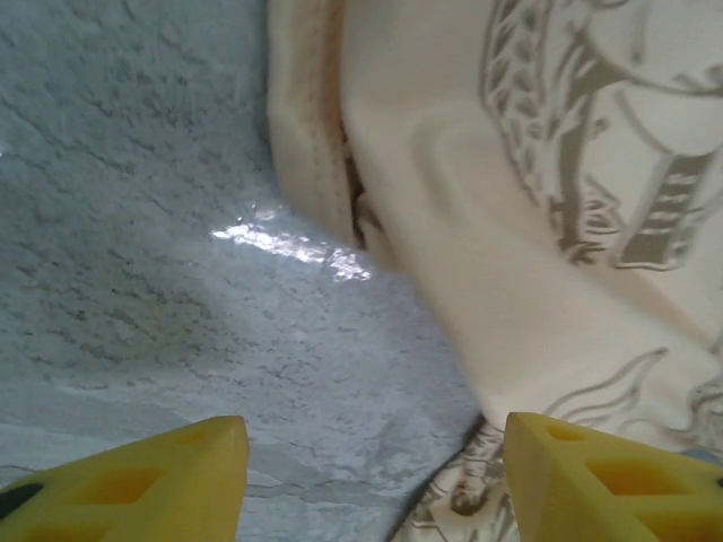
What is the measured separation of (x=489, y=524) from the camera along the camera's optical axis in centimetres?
18.1

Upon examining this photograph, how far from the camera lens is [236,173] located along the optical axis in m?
0.081

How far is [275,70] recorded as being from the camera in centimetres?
7.3

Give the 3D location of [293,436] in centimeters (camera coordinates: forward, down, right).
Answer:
(13.0, 4.8, -2.2)

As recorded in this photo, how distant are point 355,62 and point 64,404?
0.095m

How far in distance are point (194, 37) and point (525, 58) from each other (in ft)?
0.194

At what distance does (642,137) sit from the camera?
0.094m

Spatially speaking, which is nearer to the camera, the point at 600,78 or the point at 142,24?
the point at 142,24

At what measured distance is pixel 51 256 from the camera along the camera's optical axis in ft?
0.257

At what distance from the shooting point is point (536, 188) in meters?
0.095

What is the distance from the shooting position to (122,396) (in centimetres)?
10.1

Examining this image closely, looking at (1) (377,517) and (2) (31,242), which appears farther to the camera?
(1) (377,517)

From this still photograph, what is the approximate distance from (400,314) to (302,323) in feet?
0.085

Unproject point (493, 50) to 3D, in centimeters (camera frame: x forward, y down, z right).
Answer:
(8.2, -4.1, 2.4)

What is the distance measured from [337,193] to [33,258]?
0.182ft

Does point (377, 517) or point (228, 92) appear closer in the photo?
point (228, 92)

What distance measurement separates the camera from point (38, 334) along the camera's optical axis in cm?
8.6

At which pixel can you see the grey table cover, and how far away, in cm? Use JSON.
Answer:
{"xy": [134, 227], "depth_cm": 8.0}
